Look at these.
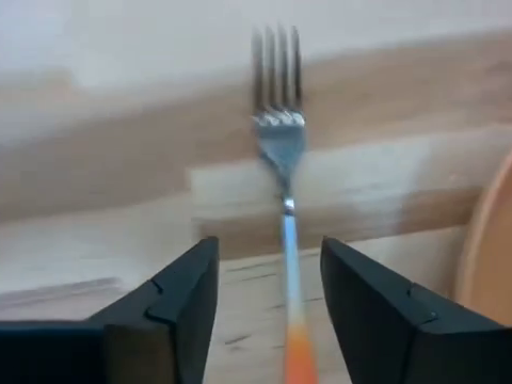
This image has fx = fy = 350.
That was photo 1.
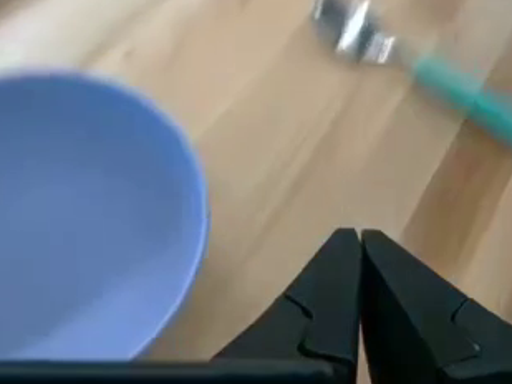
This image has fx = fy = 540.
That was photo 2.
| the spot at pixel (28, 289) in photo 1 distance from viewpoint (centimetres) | 15.8 |
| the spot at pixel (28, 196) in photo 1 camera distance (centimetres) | 15.9 |
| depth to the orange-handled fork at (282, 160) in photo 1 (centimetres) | 16.4 |
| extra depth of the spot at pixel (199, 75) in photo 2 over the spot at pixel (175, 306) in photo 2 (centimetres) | 14.4 |
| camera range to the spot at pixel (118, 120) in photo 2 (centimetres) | 26.5 |
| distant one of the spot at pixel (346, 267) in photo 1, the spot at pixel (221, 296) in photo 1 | spot at pixel (221, 296) in photo 1 |
